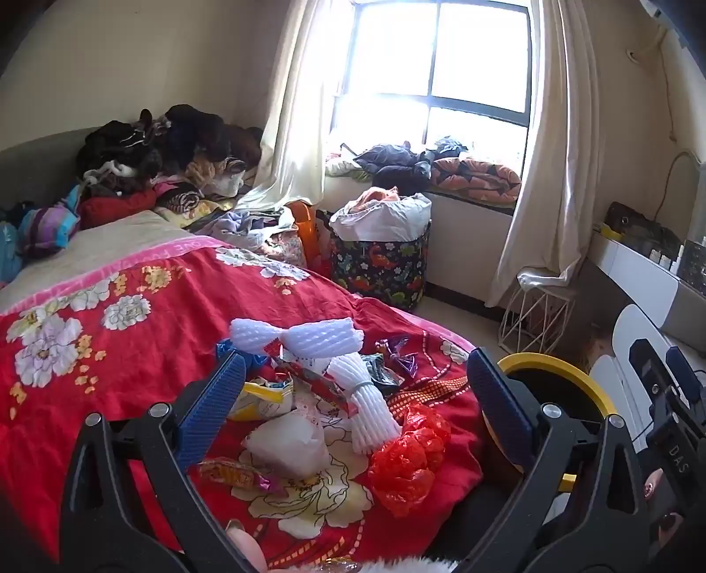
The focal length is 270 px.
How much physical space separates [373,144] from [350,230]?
1.059 m

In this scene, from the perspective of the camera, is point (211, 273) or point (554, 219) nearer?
point (211, 273)

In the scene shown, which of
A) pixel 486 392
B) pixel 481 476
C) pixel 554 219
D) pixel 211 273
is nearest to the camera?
pixel 486 392

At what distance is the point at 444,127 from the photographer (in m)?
1.692

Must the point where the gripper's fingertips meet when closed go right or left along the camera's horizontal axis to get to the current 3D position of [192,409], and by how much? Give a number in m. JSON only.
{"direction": "left", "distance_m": 0.049}

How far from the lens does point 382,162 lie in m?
1.701

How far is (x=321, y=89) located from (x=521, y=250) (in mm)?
1825

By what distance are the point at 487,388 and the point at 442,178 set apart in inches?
64.64

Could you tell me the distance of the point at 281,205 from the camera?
5.590 ft

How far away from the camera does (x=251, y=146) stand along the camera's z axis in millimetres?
1702

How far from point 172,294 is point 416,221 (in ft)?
3.682

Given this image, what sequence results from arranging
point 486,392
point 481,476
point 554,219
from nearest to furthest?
point 486,392 < point 481,476 < point 554,219

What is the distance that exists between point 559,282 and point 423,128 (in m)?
1.442

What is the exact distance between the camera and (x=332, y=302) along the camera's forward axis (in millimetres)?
501

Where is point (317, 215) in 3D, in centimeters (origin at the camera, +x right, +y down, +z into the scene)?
(-23.6, -44.7, 178.0)

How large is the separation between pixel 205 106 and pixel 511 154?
8.941 ft

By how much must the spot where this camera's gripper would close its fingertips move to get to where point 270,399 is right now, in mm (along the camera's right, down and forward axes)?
(-72, 67, 83)

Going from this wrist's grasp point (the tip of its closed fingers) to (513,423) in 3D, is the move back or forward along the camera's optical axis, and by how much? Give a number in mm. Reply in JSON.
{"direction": "back", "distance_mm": 64}

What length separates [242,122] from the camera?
234.2 centimetres

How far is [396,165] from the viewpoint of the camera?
5.389 ft

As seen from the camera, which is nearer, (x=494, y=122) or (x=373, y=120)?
(x=494, y=122)

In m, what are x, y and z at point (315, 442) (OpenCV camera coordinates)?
(-0.034, 0.142, 0.210)

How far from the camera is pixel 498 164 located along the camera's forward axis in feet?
4.320

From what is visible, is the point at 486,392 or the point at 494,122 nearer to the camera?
the point at 486,392

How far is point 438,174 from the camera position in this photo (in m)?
1.509

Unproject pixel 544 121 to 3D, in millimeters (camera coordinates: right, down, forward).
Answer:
(992, -833, 963)

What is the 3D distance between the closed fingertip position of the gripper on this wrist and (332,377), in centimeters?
19.8
